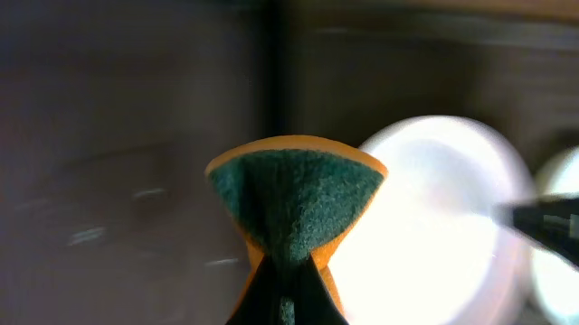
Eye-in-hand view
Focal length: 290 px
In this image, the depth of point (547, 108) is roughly 0.280 m.
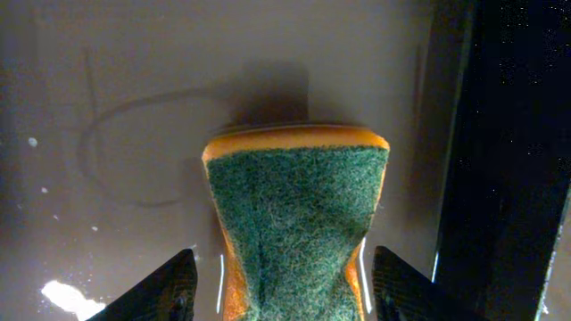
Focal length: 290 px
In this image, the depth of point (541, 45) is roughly 0.076 m.
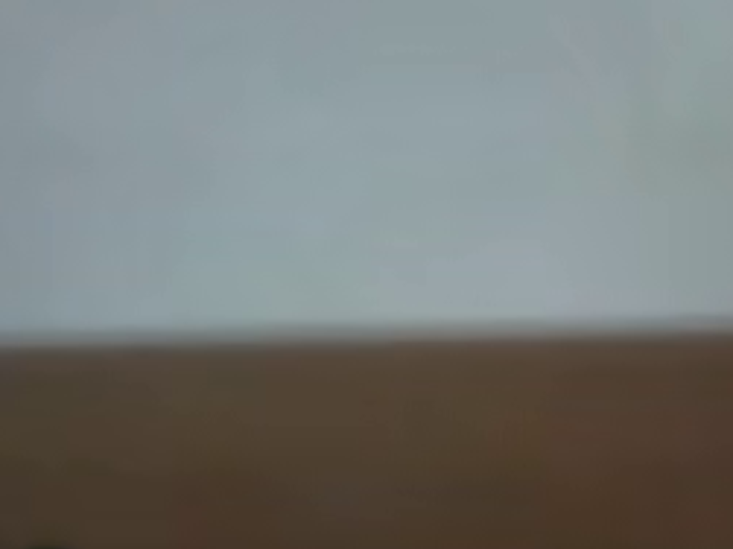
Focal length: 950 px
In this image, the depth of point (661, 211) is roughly 0.596 m.
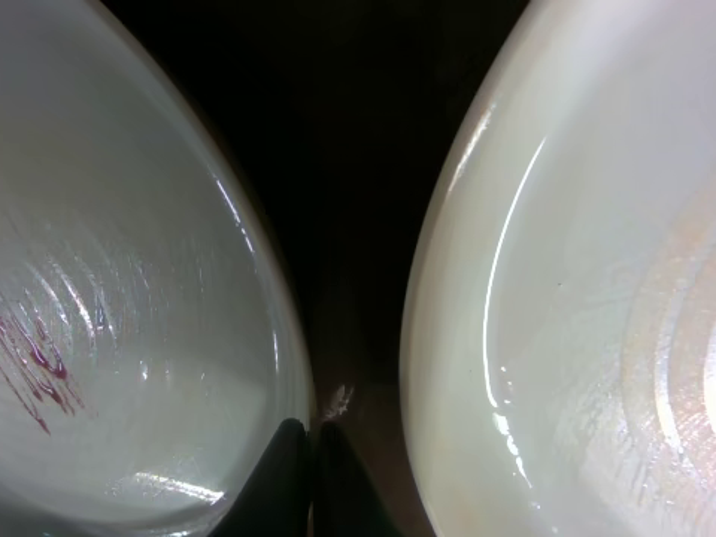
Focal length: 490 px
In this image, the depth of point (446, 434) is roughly 0.102 m.
